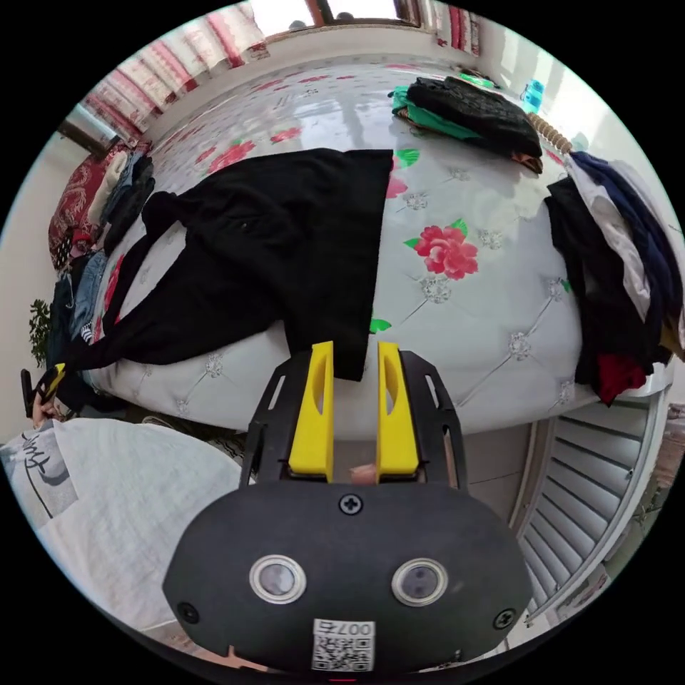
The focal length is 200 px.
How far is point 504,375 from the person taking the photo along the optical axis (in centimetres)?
18.3

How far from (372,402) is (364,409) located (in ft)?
0.037

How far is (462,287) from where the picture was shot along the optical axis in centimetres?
20.0

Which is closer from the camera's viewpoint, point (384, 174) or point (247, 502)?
point (247, 502)

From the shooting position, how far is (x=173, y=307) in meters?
0.255

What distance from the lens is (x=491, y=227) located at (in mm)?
200

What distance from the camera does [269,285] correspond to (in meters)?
0.223

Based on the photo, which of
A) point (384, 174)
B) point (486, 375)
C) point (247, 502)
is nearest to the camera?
point (247, 502)

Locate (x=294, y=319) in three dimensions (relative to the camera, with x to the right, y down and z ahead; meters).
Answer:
(-0.055, -0.034, 0.219)

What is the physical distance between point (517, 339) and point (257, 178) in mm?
473

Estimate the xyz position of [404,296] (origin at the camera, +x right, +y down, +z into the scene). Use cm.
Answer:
(6.7, -5.9, 21.2)

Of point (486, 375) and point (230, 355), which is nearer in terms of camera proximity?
point (486, 375)

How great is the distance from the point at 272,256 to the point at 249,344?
0.116 meters

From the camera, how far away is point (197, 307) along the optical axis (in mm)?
246

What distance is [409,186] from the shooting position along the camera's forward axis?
0.740 feet

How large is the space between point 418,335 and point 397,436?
157 millimetres

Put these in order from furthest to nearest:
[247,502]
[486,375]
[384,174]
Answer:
[384,174] > [486,375] > [247,502]

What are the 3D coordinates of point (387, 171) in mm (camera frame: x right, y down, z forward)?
(66, -272, 230)

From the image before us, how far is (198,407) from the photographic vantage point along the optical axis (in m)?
0.246

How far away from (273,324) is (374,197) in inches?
8.62

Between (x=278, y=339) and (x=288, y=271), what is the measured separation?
8.2 centimetres

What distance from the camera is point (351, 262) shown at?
22.1 cm

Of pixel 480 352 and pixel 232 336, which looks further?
pixel 232 336
